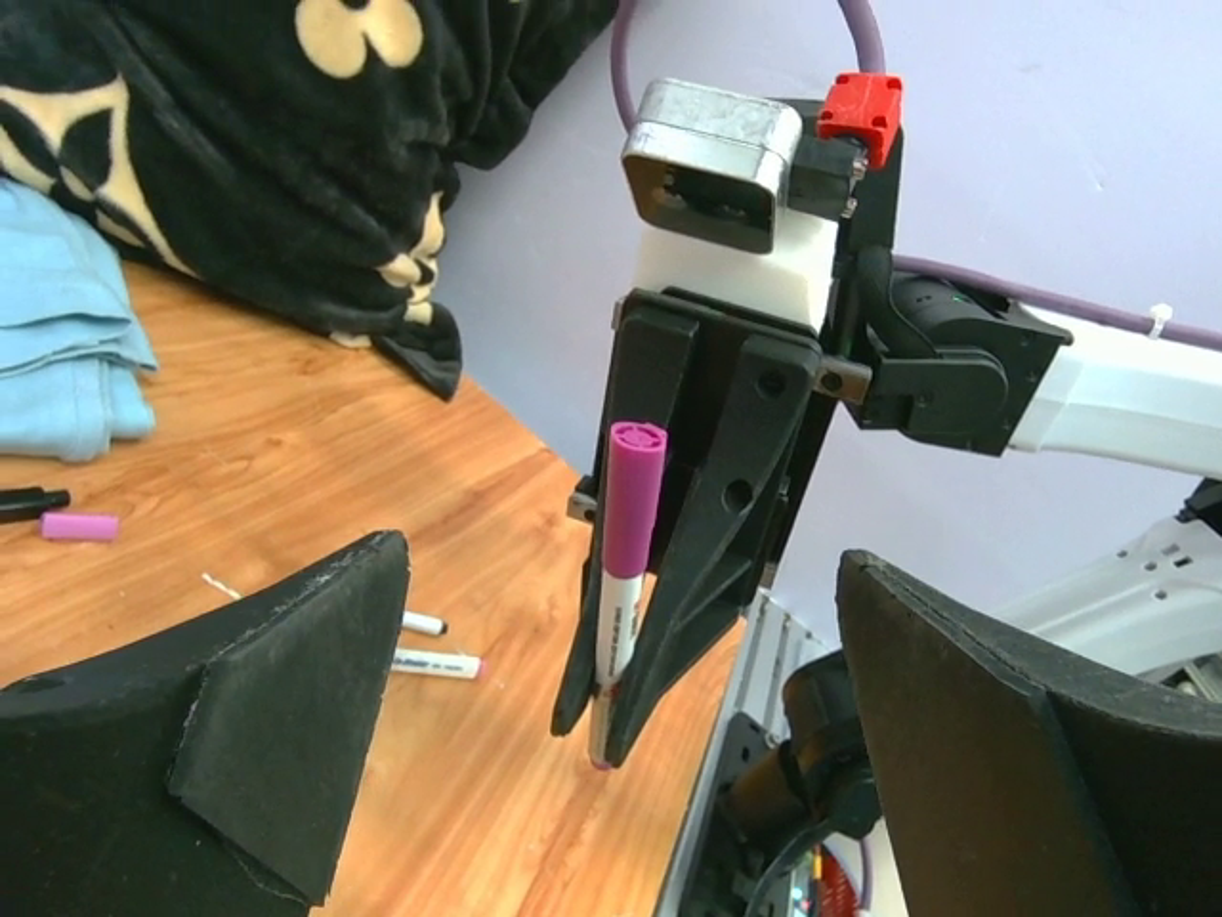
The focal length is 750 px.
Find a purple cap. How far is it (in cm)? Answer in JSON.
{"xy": [634, 444], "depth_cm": 16.2}
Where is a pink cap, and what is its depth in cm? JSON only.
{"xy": [62, 526], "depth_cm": 35.6}
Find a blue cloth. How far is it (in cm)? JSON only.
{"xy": [73, 344], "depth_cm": 40.2}
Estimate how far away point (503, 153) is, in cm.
64.5
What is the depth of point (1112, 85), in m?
0.567
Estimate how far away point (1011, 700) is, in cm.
8.1
